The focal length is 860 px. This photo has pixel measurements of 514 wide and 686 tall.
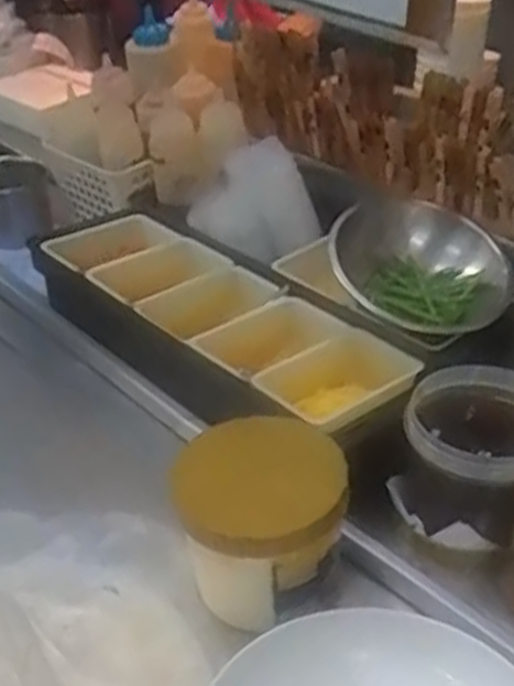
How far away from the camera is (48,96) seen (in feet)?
4.662

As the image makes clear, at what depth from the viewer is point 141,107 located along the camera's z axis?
1041mm

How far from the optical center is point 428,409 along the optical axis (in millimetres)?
693

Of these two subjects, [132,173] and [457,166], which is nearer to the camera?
[457,166]

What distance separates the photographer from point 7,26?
1.517m

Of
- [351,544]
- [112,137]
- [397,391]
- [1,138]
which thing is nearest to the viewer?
[351,544]

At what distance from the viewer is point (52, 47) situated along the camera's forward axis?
147.4 cm

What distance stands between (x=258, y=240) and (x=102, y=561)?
451mm

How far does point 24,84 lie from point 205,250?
0.725 meters

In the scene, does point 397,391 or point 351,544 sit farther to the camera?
point 397,391

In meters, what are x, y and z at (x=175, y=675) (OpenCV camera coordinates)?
(-0.057, 0.233, 0.586)

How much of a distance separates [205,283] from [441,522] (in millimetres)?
376

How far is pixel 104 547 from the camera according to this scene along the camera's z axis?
0.632 m

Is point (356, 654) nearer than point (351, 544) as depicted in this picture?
Yes

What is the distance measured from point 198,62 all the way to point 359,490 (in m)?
0.633

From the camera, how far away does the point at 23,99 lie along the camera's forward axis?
1.486 m

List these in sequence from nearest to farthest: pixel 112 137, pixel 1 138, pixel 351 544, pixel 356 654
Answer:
pixel 356 654, pixel 351 544, pixel 112 137, pixel 1 138

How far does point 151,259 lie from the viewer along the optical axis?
0.935 metres

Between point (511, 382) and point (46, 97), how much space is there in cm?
101.8

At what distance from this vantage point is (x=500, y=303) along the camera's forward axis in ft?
2.577

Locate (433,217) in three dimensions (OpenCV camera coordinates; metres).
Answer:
(0.162, -0.115, 0.800)

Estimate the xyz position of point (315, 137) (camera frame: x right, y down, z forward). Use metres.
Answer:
(0.065, -0.226, 0.968)

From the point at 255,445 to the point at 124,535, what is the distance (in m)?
0.125
